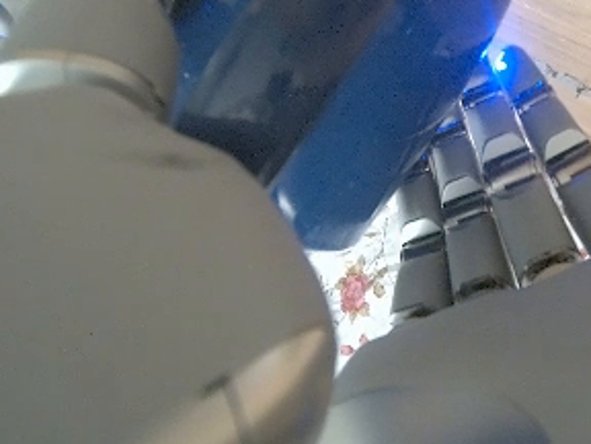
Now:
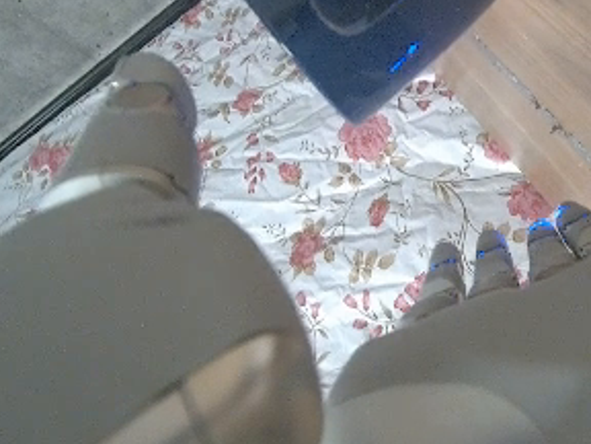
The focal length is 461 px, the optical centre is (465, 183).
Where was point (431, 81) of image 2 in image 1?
hidden
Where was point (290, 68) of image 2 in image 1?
hidden
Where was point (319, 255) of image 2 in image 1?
[368, 294]
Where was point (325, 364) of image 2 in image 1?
hidden
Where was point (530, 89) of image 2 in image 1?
[542, 59]
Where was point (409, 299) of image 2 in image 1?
hidden
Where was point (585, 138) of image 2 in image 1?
out of view
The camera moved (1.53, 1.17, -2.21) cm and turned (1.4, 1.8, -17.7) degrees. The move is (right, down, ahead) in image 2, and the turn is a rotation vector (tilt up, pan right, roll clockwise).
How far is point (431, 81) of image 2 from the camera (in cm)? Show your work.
Match in image 1: hidden, so can't triangulate
Estimated depth ≈ 70.4 cm
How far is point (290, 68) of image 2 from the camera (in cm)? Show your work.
Match in image 1: hidden, so can't triangulate
Estimated depth ≈ 78.7 cm
